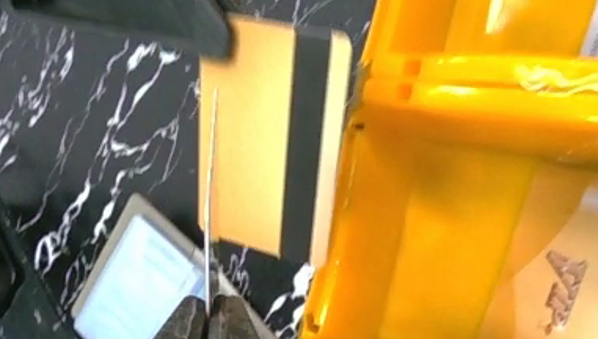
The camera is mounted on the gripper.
How far away from the viewer does the point at column 424, row 295 sit?
1) 7.0 cm
2) 15.0 cm
3) 32.0 cm
3
How far away from the viewer does the point at column 195, row 82 sit?
1) 44.5 cm
2) 21.9 cm
3) 10.8 cm
4) 90.5 cm
1
How far away from the viewer does the point at column 305, row 105 sit?
1) 40.7 cm
2) 74.3 cm
3) 22.3 cm
4) 12.2 cm
3
How far away from the viewer does the point at column 586, row 330 sit?
1) 27.4 cm
2) 14.7 cm
3) 51.2 cm
1
How far away from the viewer does the point at column 60, row 149 sit?
1) 92.1 cm
2) 52.9 cm
3) 279.3 cm
4) 160.4 cm
2
How far away from the viewer does the point at column 481, row 149 sit?
1) 31.6 cm
2) 8.0 cm
3) 62.7 cm
4) 15.9 cm
1
Need depth of the point at column 40, row 35 from the camera.
1) 57.7 cm
2) 89.3 cm
1
